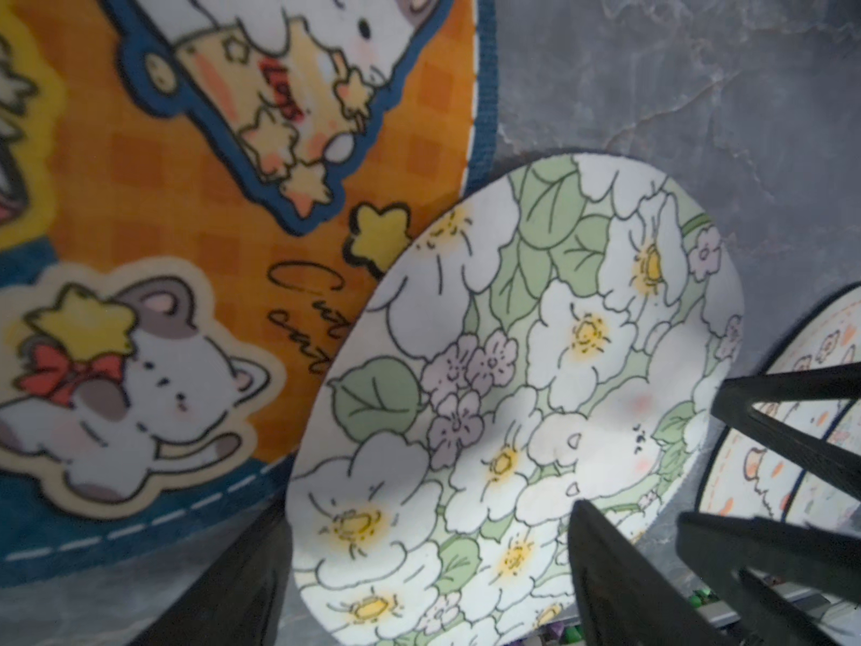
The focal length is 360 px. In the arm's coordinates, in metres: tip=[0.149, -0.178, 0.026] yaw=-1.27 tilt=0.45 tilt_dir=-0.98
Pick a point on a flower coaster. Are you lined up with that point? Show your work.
Flower coaster: pixel (513, 359)
Spot straight below the gripper: (401, 492)
Error right in the picture ≈ 0.036 m
Error up in the picture ≈ 0.034 m
Picture right, in the arm's axes = (cos(yaw), sin(yaw)) = (cos(-1.27), sin(-1.27)) = (0.296, -0.955)
Picture up, in the arm's axes = (-sin(yaw), cos(yaw)) = (0.955, 0.296)
Move = error right × picture right + error up × picture up = 0.036 × (0.296, -0.955) + 0.034 × (0.955, 0.296) = (0.043, -0.024) m
New position = tip + move = (0.149, -0.178) + (0.043, -0.024) = (0.192, -0.202) m
Distance to move = √(0.043² + (-0.024)²) = 0.049 m
Lined up (within 0.02 m)? 0.049 ≥ 0.02, so no
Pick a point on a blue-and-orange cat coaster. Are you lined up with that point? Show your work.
Blue-and-orange cat coaster: pixel (123, 224)
Spot straight below the gripper: (401, 492)
Error right in the picture ≈ -0.050 m
Error up in the picture ≈ 0.073 m
Picture right, in the arm's axes = (cos(yaw), sin(yaw)) = (cos(-1.27), sin(-1.27)) = (0.296, -0.955)
Picture up, in the arm's axes = (-sin(yaw), cos(yaw)) = (0.955, 0.296)
Move = error right × picture right + error up × picture up = -0.050 × (0.296, -0.955) + 0.073 × (0.955, 0.296) = (0.055, 0.069) m
New position = tip + move = (0.149, -0.178) + (0.055, 0.069) = (0.204, -0.109) m
Distance to move = √(0.055² + 0.069²) = 0.088 m
Lined up (within 0.02 m)? 0.088 ≥ 0.02, so no
